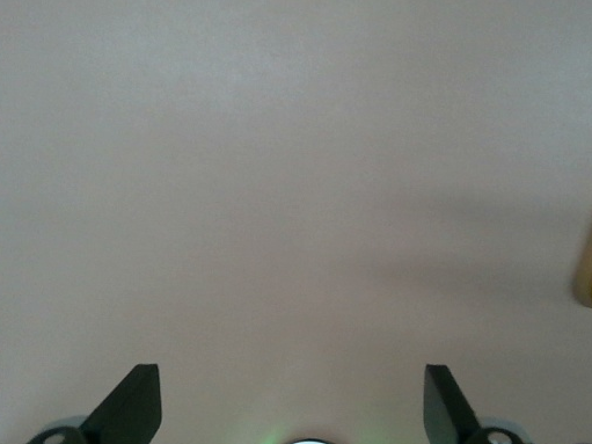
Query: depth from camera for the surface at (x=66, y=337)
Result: 29.7 in
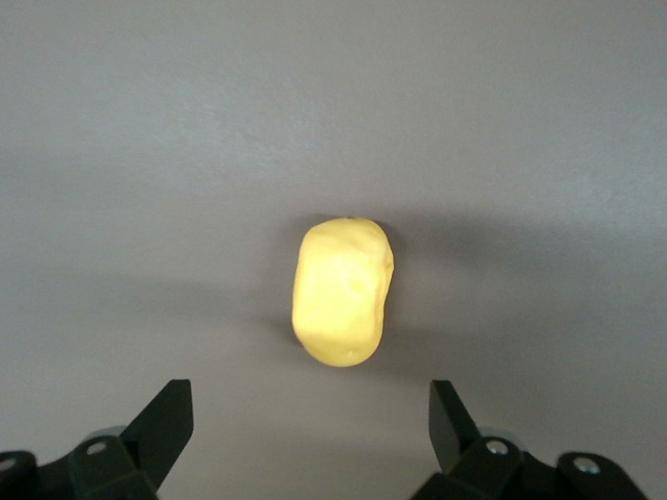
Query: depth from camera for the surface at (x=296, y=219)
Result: 10.5 in
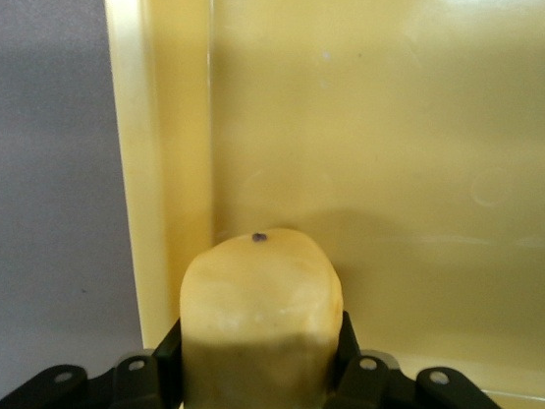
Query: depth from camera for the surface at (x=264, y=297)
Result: 4.8 in
